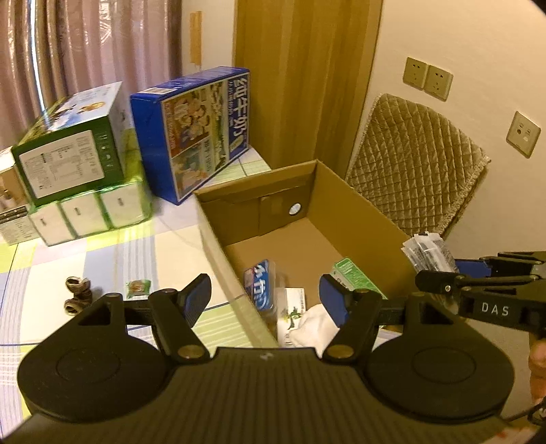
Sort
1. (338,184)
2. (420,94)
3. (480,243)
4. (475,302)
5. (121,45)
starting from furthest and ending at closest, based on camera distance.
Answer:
(121,45) > (420,94) > (480,243) > (338,184) > (475,302)

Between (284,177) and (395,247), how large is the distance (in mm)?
197

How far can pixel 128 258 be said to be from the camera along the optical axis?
1.303ft

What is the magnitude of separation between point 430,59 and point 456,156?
0.308 meters

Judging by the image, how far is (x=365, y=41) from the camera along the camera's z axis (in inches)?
25.58

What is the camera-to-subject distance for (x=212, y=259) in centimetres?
35.1

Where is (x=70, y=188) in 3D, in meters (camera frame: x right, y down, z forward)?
(-0.345, -0.050, 0.350)

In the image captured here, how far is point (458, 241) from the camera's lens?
0.626 meters

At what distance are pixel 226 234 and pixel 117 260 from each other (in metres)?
0.203

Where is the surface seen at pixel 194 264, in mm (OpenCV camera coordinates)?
(-118, 77, 405)

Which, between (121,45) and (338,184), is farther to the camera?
(121,45)

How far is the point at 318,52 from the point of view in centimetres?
62.0

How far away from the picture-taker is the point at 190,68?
948 millimetres

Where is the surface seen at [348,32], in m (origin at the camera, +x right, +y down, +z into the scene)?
(0.252, -0.567, 0.605)

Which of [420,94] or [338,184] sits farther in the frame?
[420,94]

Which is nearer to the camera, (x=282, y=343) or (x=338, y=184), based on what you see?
(x=282, y=343)

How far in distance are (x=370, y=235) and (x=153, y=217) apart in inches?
15.71

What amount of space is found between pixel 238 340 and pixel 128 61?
1.369 meters

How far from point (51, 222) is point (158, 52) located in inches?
43.98

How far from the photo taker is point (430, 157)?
0.598 metres

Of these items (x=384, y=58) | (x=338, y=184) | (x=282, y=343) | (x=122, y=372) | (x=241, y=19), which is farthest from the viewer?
(x=384, y=58)

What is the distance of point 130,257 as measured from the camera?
39.9 centimetres

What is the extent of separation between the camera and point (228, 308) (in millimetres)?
350
